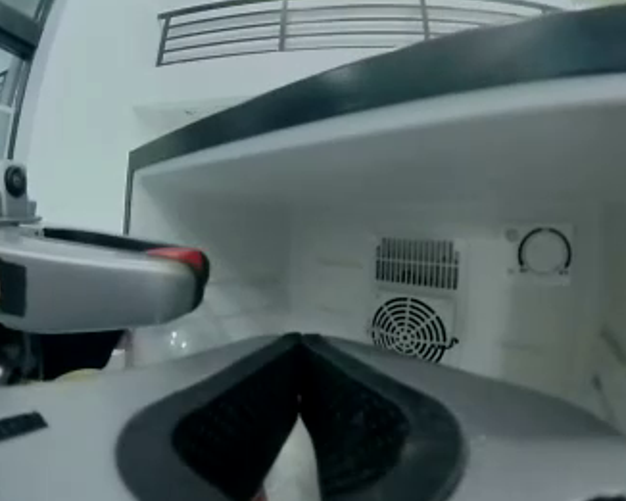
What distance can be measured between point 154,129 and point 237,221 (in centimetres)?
361.8

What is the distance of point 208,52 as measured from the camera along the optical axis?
263.2 centimetres

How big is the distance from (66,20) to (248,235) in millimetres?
3022

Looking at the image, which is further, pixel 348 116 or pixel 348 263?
pixel 348 263

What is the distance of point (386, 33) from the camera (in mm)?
2417

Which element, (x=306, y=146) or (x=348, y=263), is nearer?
(x=306, y=146)

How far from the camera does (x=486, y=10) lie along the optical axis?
2.244 m

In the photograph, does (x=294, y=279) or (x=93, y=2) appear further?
(x=93, y=2)

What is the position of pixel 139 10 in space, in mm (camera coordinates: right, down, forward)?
(-2012, -2632, 2237)

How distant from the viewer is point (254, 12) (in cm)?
252.5

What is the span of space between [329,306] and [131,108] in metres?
3.419

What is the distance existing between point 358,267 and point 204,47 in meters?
3.491

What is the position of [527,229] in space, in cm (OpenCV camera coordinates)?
(18.8, -1.2, 22.1)

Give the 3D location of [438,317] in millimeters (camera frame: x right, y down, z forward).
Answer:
(122, 68, 274)

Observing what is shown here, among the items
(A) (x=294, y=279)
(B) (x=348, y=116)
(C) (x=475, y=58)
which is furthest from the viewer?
(A) (x=294, y=279)

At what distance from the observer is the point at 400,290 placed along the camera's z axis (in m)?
0.304

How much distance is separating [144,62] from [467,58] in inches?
151.73

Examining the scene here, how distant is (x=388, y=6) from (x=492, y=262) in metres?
3.426

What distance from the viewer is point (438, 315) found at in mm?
275

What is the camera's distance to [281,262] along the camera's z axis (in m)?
0.386

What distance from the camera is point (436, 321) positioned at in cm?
27.6

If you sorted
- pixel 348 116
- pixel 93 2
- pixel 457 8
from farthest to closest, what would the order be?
pixel 457 8 → pixel 93 2 → pixel 348 116

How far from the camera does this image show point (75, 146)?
6.659 ft
